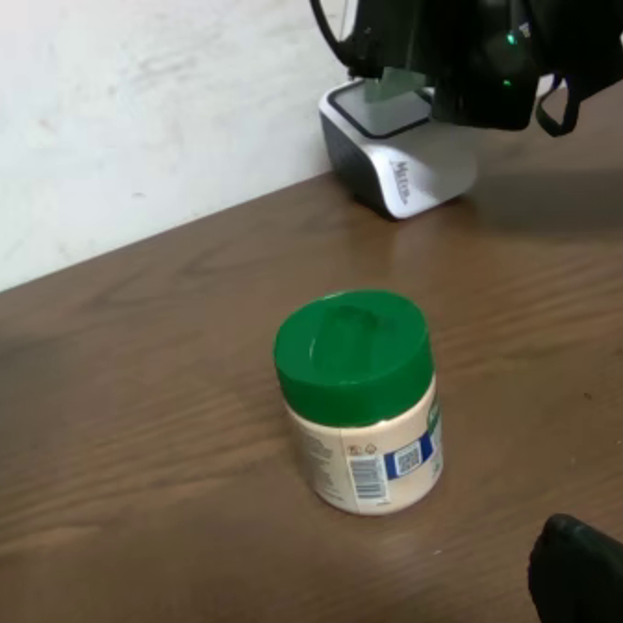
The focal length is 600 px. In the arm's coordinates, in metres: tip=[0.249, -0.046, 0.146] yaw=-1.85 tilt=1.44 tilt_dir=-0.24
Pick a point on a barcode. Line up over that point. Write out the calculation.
Barcode: at (369, 479)
Going straight down, the gripper lands: below the image
Gap right in the image ≈ 0.025 m
Gap up in the image ≈ 0.120 m
Image right, in the arm's axes = (cos(yaw), sin(yaw)) = (cos(-1.85), sin(-1.85)) = (-0.276, -0.961)
Image up, in the arm's axes = (-sin(yaw), cos(yaw)) = (0.961, -0.276)
Move = gap right · image right + gap up · image up = 0.025 · (-0.276, -0.961) + 0.120 · (0.961, -0.276) = (0.108, -0.057) m
Goal = tip + move = (0.249, -0.046) + (0.108, -0.057) = (0.357, -0.103) m
Length of the move = √(0.108² + (-0.057)²) = 0.122 m
Lined up before moving (within 0.02 m)? 0.122 ≥ 0.02, so no
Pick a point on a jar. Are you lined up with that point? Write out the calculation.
Jar: at (353, 355)
Going straight down, the gripper lands: below the image
Gap right in the image ≈ 0.028 m
Gap up in the image ≈ 0.139 m
Image right, in the arm's axes = (cos(yaw), sin(yaw)) = (cos(-1.85), sin(-1.85)) = (-0.276, -0.961)
Image up, in the arm's axes = (-sin(yaw), cos(yaw)) = (0.961, -0.276)
Move = gap right · image right + gap up · image up = 0.028 · (-0.276, -0.961) + 0.139 · (0.961, -0.276) = (0.126, -0.065) m
Goal = tip + move = (0.249, -0.046) + (0.126, -0.065) = (0.375, -0.111) m
Length of the move = √(0.126² + (-0.065)²) = 0.142 m
Lined up (within 0.02 m)? 0.142 ≥ 0.02, so no
